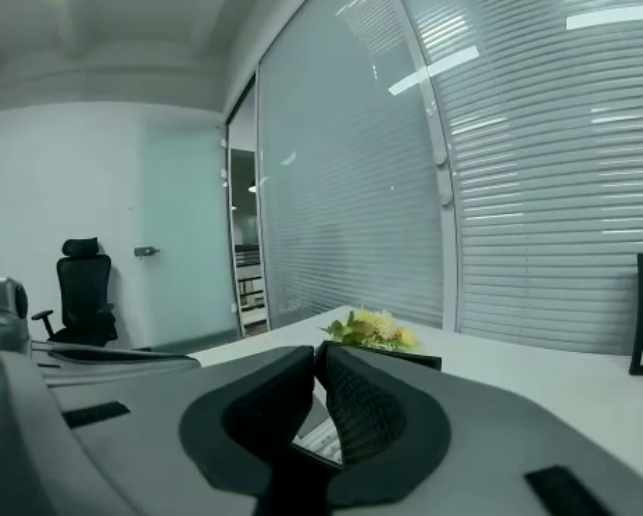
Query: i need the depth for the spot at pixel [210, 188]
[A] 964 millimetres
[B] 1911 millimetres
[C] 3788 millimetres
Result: [B] 1911 millimetres
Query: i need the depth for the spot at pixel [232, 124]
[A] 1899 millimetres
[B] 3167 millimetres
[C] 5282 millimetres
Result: [A] 1899 millimetres
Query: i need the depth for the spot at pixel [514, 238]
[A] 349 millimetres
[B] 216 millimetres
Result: [A] 349 millimetres
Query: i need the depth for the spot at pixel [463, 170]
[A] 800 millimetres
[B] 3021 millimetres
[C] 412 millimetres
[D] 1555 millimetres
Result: [C] 412 millimetres
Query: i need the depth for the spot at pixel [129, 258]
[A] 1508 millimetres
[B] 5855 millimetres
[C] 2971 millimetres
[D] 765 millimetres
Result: [A] 1508 millimetres
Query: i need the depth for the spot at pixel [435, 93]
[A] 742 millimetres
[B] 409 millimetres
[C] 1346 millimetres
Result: [B] 409 millimetres
